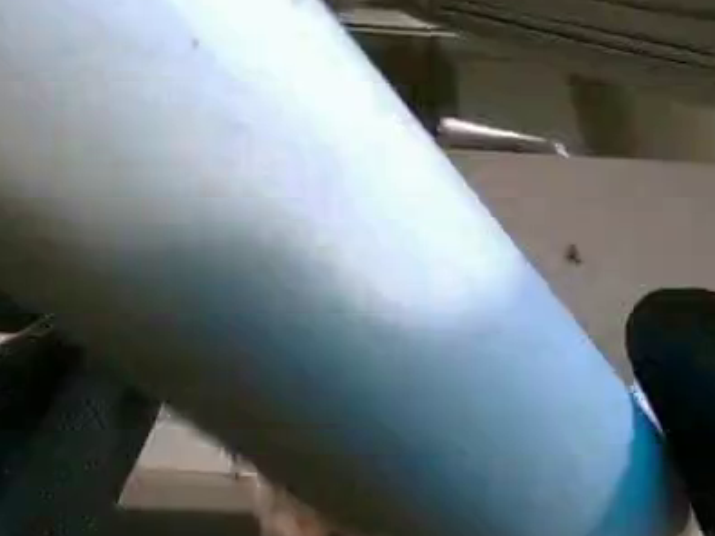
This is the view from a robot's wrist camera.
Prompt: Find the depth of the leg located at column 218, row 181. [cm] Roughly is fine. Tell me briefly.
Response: Roughly 5cm from the viewpoint.

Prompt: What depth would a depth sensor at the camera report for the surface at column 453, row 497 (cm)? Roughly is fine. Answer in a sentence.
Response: I'd say 7cm.

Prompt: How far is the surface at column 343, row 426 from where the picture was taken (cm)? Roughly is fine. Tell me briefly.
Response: Somewhere near 7cm.

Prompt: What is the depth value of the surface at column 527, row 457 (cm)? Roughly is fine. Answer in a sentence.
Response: Its depth is about 7cm.

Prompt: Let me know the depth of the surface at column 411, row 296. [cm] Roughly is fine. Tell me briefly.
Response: Depth: 6cm.

